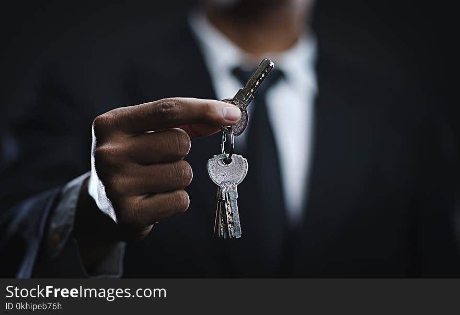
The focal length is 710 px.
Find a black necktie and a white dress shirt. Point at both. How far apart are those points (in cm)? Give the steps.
Black necktie: pixel (261, 177), depth ≈ 80.9 cm
White dress shirt: pixel (278, 101), depth ≈ 87.1 cm
Gap across the image ≈ 9.4 cm
Depth gap = 87.1 - 80.9 = 6.2 cm
Distance = sqrt(gap across the image^2 + depth gap^2) = sqrt(9.4^2 + 6.2^2) = 11.3 cm
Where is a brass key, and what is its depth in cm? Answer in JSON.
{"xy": [248, 95], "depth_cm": 51.5}
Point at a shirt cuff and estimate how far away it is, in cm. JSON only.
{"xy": [69, 243], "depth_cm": 61.8}
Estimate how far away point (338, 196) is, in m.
0.831
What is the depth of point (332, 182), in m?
0.829
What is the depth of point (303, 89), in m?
0.884
